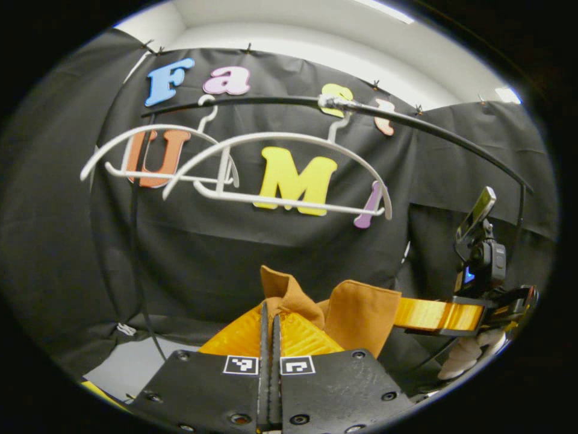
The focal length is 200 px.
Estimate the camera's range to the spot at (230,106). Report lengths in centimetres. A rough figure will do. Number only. 65
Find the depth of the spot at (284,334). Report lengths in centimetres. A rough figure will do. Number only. 10
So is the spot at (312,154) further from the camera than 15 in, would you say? yep
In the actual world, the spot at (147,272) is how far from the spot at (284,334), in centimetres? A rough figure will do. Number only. 91
